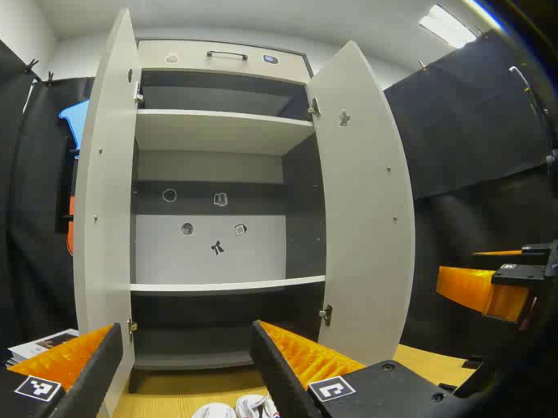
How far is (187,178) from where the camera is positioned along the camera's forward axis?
78.3 cm

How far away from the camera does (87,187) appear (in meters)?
0.221

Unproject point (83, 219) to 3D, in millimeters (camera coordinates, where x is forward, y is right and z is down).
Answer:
(210, -198, 12)

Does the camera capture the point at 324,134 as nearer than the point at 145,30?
Yes

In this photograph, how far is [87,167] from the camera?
0.220 metres

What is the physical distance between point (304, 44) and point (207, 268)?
7.700ft

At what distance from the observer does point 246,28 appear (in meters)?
1.777

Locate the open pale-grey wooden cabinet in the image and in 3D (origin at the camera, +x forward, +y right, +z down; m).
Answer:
(212, 131), at (0.673, -0.173, -0.247)

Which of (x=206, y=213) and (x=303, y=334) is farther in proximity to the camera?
(x=206, y=213)

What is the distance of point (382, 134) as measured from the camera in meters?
0.460

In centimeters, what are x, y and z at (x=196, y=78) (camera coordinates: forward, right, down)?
(62.0, -20.3, -42.6)

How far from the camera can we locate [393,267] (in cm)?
42.9

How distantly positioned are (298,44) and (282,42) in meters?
0.161

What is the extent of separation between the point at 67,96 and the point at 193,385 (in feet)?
4.536

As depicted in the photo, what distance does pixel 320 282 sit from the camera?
2.063ft

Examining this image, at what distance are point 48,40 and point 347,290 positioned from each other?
243.9 centimetres

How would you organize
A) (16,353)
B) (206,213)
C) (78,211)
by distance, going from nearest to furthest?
(78,211) → (16,353) → (206,213)

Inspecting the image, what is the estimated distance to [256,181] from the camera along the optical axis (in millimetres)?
862
